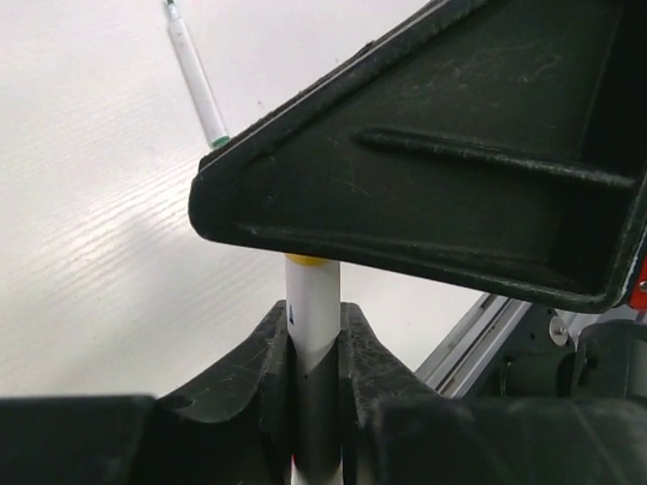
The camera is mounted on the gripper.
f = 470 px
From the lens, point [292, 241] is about 9.1 cm away.
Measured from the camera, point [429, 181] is 9.0 cm away.
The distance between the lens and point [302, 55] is 38.0 cm.
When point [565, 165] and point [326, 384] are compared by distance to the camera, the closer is point [565, 165].
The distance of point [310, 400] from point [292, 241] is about 4.1 cm.
